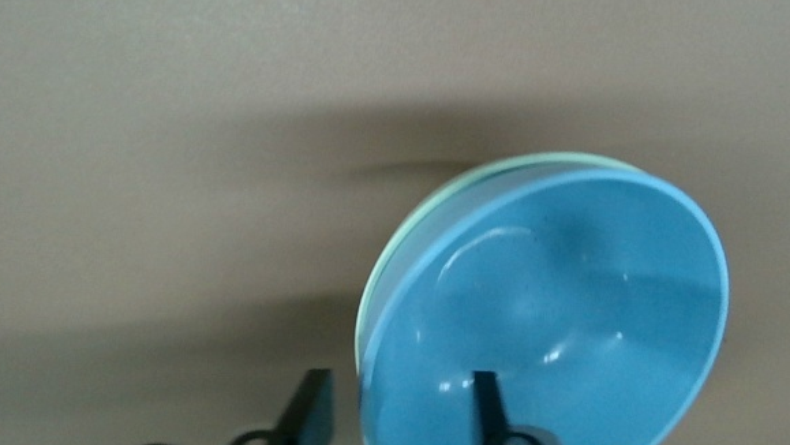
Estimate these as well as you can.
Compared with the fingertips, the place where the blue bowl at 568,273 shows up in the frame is higher.
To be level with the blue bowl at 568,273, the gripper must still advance 2 inches.
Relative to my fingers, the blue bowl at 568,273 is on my right.
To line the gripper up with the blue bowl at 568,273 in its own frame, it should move 3 inches right and 1 inch up.
